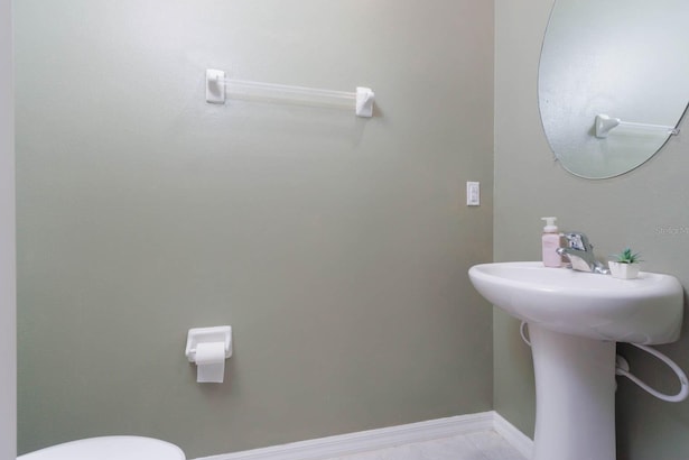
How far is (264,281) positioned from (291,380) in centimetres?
41

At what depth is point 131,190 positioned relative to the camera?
986mm

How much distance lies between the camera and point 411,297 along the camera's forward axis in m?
1.24

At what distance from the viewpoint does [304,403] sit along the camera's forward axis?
1.13 metres

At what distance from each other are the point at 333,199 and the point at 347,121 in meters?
0.32

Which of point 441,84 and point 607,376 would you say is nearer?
point 607,376

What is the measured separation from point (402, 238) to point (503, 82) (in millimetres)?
836

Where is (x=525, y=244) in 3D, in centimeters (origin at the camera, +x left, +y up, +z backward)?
(-73, -6, -116)

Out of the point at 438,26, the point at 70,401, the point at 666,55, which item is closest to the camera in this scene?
the point at 666,55

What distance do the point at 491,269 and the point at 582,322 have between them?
1.18 ft

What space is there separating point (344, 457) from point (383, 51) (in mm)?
1687

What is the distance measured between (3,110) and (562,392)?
49.4 inches

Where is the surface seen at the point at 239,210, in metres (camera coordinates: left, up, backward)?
(0.40, 0.07, -1.07)

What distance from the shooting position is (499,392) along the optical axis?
1310 mm

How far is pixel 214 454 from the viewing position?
1.05 metres

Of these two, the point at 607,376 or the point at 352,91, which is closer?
the point at 607,376

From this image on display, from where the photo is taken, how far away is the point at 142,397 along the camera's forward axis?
1.00m

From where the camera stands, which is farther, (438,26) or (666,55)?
(438,26)

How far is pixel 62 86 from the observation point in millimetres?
939

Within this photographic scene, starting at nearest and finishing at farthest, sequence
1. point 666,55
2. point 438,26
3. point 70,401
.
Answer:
1. point 666,55
2. point 70,401
3. point 438,26

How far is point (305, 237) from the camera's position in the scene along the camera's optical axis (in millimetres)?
1132

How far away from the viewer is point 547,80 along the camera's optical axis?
3.59 ft

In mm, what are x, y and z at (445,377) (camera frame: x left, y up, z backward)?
(-451, -661, -1283)
